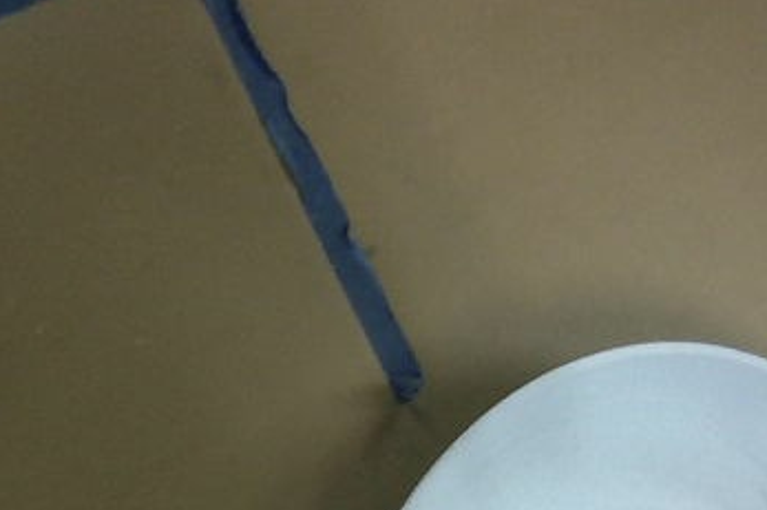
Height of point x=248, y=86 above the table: 0.00 m.
